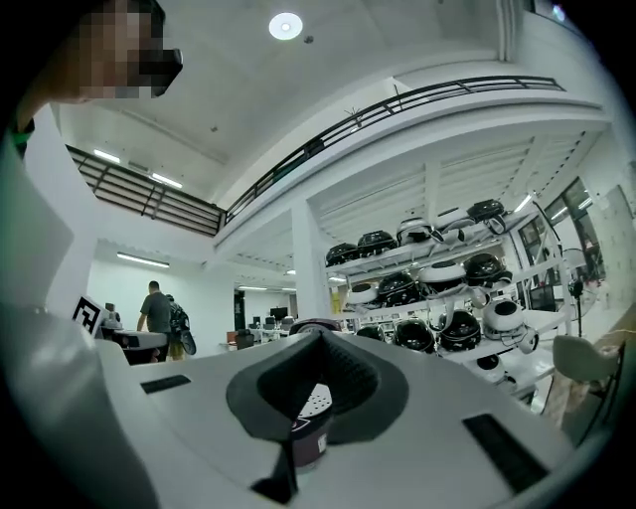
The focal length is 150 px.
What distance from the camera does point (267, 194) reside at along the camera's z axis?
6.288 feet

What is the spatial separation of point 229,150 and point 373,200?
4231 millimetres

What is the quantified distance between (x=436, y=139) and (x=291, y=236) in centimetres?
266.0

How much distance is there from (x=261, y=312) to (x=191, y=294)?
11.235 feet

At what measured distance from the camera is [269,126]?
2.88m

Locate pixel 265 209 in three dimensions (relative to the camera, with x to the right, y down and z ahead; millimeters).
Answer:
(-803, -697, 2023)

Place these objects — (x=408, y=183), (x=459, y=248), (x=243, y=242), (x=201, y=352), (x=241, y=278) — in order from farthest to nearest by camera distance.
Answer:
(x=241, y=278) > (x=201, y=352) > (x=243, y=242) > (x=408, y=183) > (x=459, y=248)

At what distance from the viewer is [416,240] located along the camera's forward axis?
1.02 metres

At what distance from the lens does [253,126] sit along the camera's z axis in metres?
2.85

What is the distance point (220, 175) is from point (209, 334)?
4828 millimetres

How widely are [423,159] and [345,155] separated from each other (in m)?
0.82

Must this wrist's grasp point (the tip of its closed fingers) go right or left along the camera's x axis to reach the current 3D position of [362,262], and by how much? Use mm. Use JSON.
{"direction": "right", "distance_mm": 348}

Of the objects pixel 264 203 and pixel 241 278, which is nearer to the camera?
pixel 264 203

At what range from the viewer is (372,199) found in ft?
6.98

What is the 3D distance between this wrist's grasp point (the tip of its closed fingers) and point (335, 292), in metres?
1.28

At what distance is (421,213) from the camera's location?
253.9 cm

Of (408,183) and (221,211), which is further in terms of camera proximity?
(221,211)

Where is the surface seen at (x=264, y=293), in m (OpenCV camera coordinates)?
(-2.634, 1.669, 6.589)

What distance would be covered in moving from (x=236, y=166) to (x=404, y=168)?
463.2 cm

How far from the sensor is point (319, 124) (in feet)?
9.19

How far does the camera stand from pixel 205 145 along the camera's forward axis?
304.3 cm

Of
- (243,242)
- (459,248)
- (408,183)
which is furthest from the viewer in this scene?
(243,242)

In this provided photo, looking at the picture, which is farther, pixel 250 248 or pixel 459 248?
pixel 250 248

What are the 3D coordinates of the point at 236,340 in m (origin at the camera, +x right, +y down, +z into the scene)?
(-2.305, 2.226, 3.414)

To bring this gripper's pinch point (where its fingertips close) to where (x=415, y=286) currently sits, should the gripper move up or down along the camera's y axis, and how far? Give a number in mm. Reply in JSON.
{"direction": "down", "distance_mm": 183}

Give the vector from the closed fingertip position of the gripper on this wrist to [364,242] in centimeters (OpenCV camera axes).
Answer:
(36.1, -18.4, 111.2)

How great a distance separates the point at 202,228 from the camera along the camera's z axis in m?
2.86
